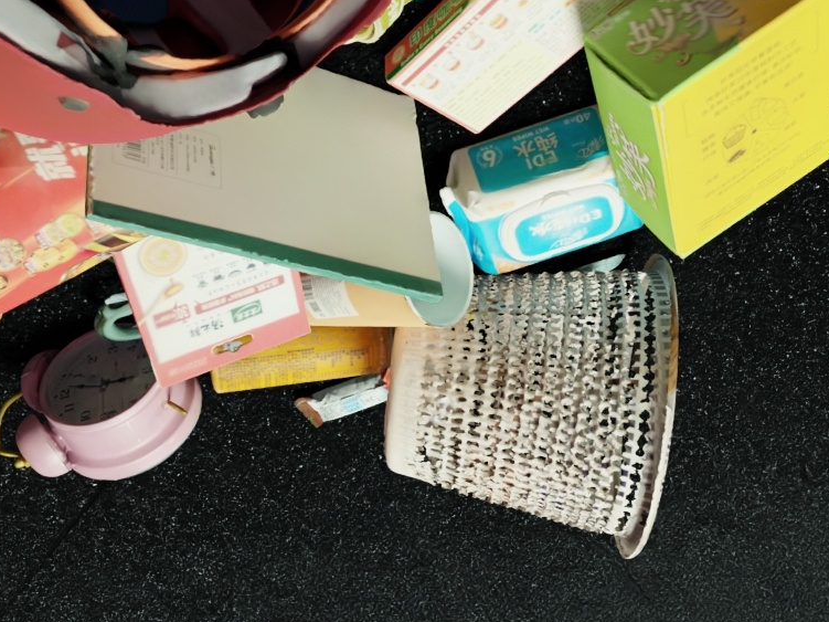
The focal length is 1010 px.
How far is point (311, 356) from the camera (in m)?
0.781
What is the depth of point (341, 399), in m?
0.904
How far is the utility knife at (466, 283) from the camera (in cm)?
84.8
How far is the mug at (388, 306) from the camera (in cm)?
71.3
